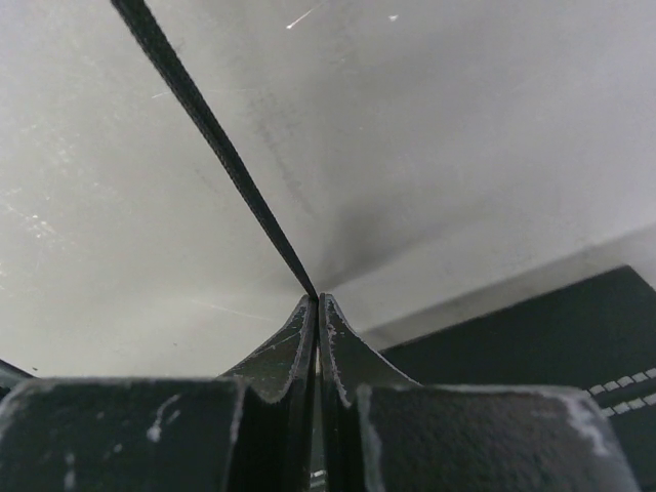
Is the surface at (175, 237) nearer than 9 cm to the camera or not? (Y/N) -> N
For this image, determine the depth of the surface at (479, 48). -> 10.4 cm
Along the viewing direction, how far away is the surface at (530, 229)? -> 14.7 cm
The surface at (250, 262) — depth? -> 14.4 cm
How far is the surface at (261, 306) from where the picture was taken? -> 16.0 cm
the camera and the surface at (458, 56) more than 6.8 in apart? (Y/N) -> N
